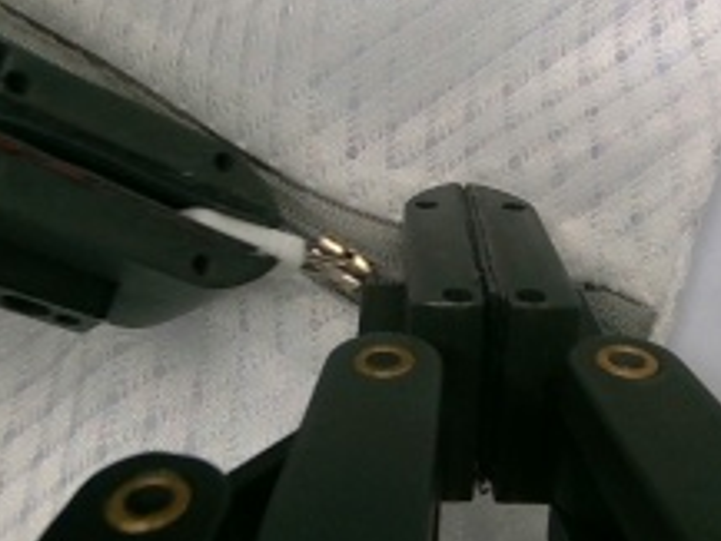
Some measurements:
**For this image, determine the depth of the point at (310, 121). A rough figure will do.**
In camera coordinates, the point at (310, 121) has a depth of 13 centimetres.

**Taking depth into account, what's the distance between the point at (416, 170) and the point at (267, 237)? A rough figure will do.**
The point at (416, 170) and the point at (267, 237) sit about 3 centimetres from each other.

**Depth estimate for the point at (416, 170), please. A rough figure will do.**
The point at (416, 170) appears at a camera distance of 12 centimetres.

